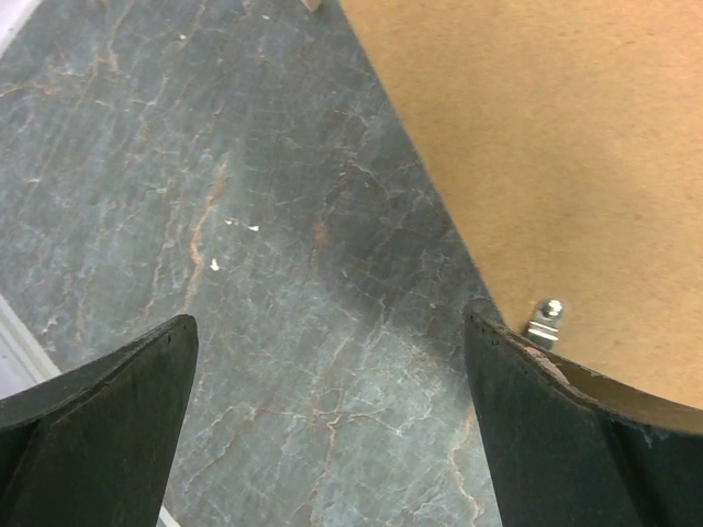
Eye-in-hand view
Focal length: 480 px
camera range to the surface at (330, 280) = 37.7 centimeters.
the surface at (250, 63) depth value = 39.8 centimeters.
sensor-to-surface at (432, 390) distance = 35.8 centimeters.
